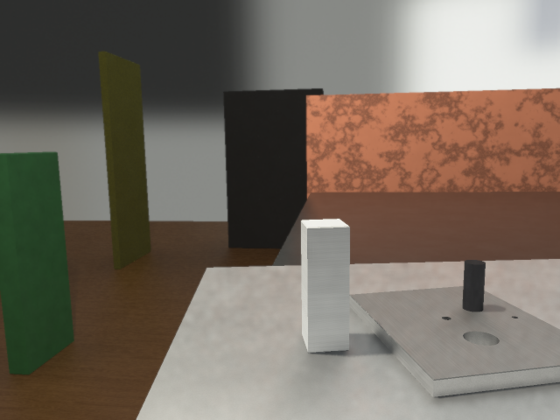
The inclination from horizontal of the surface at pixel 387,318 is 0 deg.
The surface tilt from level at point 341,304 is 90 deg.
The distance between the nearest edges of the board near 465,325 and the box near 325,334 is 1.0 in.
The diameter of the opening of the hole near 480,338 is 0.9 in.
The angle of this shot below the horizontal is 8 deg.
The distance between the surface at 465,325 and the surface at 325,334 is 4.1 in.
